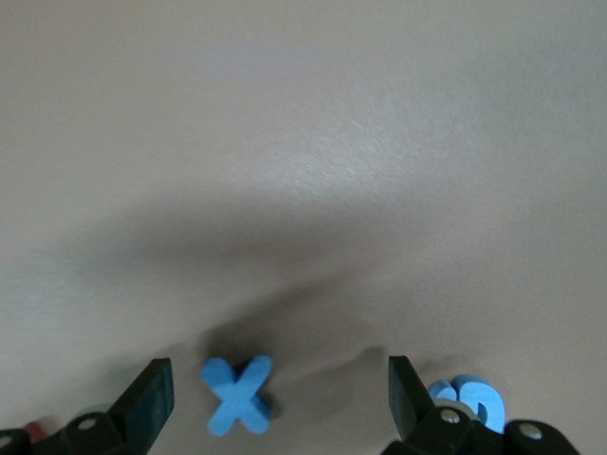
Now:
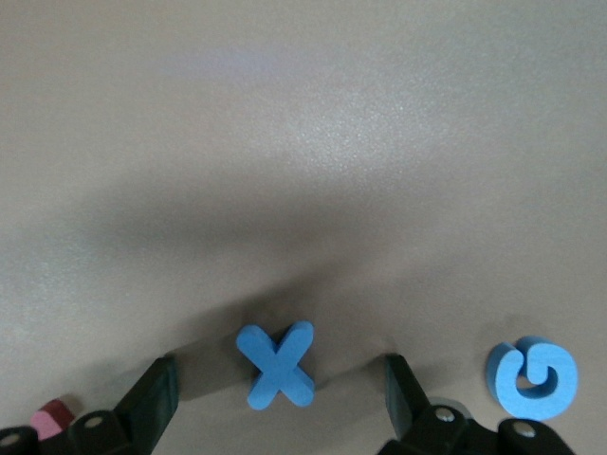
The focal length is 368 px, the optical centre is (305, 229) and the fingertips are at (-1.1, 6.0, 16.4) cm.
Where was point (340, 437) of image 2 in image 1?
out of view
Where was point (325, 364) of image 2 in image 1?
[282, 394]
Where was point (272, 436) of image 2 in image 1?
out of view
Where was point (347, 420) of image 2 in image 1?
[299, 447]
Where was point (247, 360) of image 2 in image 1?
[209, 390]
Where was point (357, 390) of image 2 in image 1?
[311, 418]
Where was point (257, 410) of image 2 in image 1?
[217, 437]
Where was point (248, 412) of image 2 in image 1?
[208, 438]
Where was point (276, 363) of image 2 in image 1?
[235, 393]
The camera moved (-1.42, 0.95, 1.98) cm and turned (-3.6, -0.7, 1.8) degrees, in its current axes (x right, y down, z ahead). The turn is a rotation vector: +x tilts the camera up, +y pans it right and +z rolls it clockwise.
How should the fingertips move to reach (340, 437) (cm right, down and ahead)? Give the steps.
Match in image 1: out of view, so can't triangulate
Depth by eye ≈ 14.8 cm
Right of the camera = (x - centre x) * depth / focal length = (340 - 305) * 14.8 / 368 = 1.4 cm
Down from the camera = (y - centre y) * depth / focal length = (437 - 229) * 14.8 / 368 = 8.4 cm
Offset = (right, down, depth) - fingertips = (1.4, 8.4, 14.8) - (-1.1, 6.0, 16.4) = (2.5, 2.4, -1.6) cm
Would closing now pinch that exact spot? no
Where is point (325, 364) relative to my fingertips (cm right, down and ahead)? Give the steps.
Match in image 1: (282, 394)
Lens distortion: small
With the camera's turn undone = (282, 394) rotated by (3.6, 0.7, -1.8) degrees = (292, 367)
Shift in x = 292 - 325 = -33 px
Pixels from centre = 292 - 305 = -13 px
Depth = (focal length * move right - pixels from centre * move ahead) / shift = (368 * (-1.42) - (-13) * 1.98) / (-33) = (-522.56 - (-25.74)) / (-33) = -496.82 / (-33) = 15.1 cm
Right of the camera = (x - centre x) * depth / focal length = (325 - 305) * 15.1 / 368 = 0.8 cm
Down from the camera = (y - centre y) * depth / focal length = (364 - 229) * 15.1 / 368 = 5.5 cm
Offset = (right, down, depth) - fingertips = (0.8, 5.5, 15.1) - (-1.1, 6.0, 16.4) = (1.9, -0.5, -1.3) cm
Would closing now pinch that exact spot? yes
